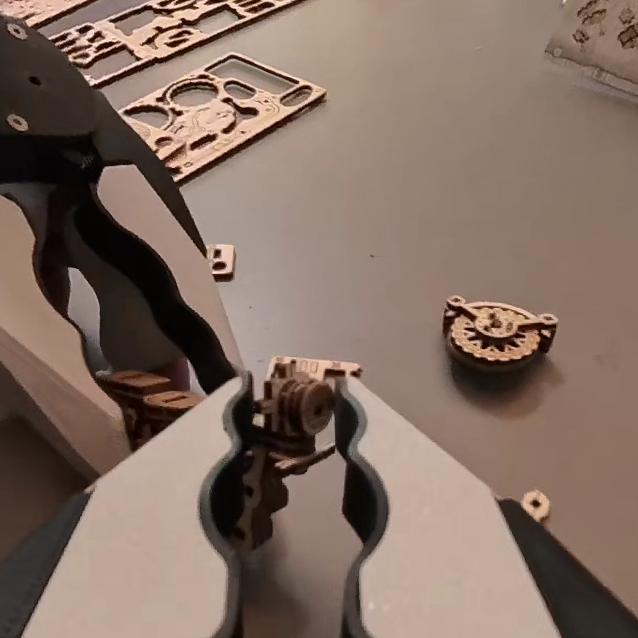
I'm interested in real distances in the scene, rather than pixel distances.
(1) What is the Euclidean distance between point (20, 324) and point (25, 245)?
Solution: About 2.6 cm, straight-line.
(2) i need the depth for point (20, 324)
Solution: Its depth is about 14.7 cm.
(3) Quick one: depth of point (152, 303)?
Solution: 19.5 cm or so.
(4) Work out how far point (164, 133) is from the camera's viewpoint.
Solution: I'd estimate 37.3 cm.
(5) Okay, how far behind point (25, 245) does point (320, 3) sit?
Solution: About 36.1 cm further away.
